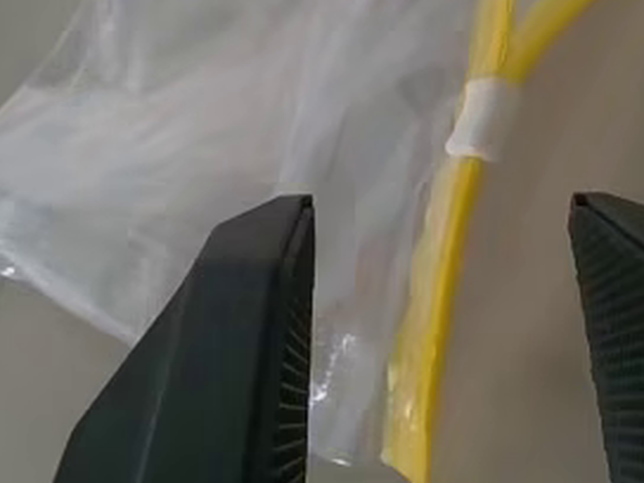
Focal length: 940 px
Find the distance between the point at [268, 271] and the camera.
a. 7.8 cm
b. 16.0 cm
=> a
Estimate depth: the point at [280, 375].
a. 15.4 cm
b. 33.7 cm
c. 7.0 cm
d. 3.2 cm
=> c
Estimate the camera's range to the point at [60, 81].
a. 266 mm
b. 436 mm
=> a
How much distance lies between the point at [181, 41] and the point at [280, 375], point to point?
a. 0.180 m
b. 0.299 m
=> a
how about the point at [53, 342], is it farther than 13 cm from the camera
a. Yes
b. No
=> a
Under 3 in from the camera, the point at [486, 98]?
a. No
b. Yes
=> a
